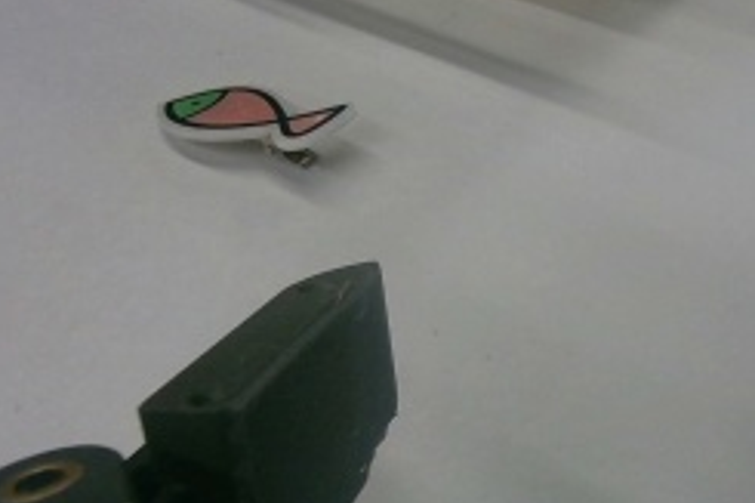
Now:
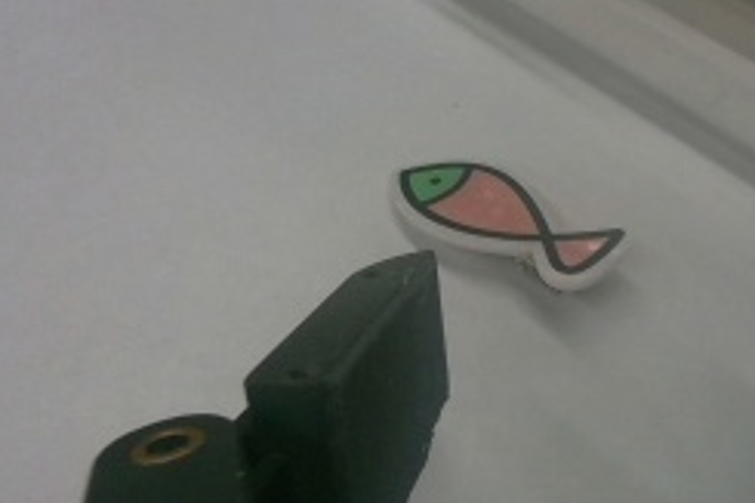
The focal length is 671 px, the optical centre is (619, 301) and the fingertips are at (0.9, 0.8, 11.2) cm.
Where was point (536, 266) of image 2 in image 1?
[273, 141]
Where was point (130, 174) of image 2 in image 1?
out of view
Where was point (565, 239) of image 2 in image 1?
[298, 118]
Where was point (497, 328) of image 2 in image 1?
[251, 202]
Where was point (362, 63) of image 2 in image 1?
[132, 31]
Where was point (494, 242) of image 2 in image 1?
[239, 131]
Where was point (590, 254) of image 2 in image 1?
[316, 122]
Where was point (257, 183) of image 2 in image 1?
[36, 130]
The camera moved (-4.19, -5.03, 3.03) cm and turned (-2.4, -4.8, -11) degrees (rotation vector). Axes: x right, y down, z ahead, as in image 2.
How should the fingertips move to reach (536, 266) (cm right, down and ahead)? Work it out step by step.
Same point in image 1: (273, 141)
Lens distortion: small
Corrected for the turn = (273, 141) rotated by (2.4, 4.8, 11) degrees = (375, 61)
Parallax in y = 61 − 266 = -205 px
Pixels from centre = 61 − 301 = -240 px
Depth = (focal length × move down − pixels from centre × move ahead) ÷ parallax = (671 × (-5.03) − (-240) × 3.03) ÷ (-205) = (-3375.13 − (-727.2)) ÷ (-205) = -2647.93 ÷ (-205) = 12.9 cm
Right of the camera = (x − centre x) × depth ÷ focal length = (536 − 619) × 12.9 ÷ 671 = -1.6 cm
Down from the camera = (y − centre y) × depth ÷ focal length = (266 − 301) × 12.9 ÷ 671 = -0.7 cm
From the fingertips = (right, down, depth) − fingertips = (-1.6, -0.7, 12.9) − (0.9, 0.8, 11.2) = (-2.5, -1.5, 1.7) cm
Would closing now pinch that exact spot? no
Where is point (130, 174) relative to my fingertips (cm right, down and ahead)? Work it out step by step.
Same point in image 1: out of view, so can't triangulate
Estimated depth ≈ 14.4 cm
Right of the camera = (x − centre x) × depth ÷ focal length = (130 − 619) × 14.4 ÷ 671 = -10.5 cm
Down from the camera = (y − centre y) × depth ÷ focal length = (174 − 301) × 14.4 ÷ 671 = -2.7 cm
From the fingertips = (right, down, depth) − fingertips = (-10.5, -2.7, 14.4) − (0.9, 0.8, 11.2) = (-11.4, -3.5, 3.2) cm
Would closing now pinch that exact spot? no
